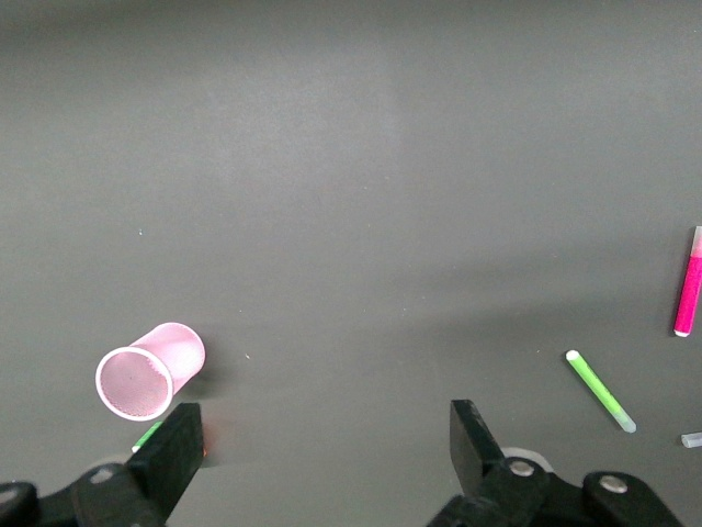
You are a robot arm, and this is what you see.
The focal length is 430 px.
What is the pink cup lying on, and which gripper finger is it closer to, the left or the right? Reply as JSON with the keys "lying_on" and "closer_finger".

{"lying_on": "grey surface", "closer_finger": "left"}

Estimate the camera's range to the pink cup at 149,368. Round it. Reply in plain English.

The camera is 51cm from the pink cup at 149,368.

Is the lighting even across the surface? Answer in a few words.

No, there are soft shadows.

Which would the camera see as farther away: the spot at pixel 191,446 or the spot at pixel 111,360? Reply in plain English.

The spot at pixel 111,360 is more distant.

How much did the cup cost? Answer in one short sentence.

The photo doesn't show what the cup cost, so I can't tell.

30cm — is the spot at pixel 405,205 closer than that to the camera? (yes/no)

No.

